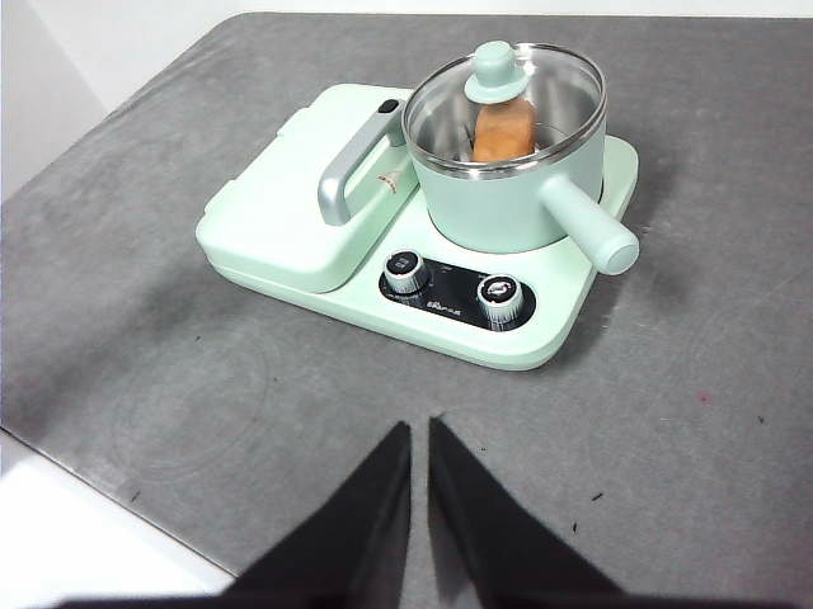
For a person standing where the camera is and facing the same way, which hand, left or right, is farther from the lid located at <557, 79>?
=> Left.
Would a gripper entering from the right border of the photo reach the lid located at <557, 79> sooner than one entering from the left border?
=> Yes.
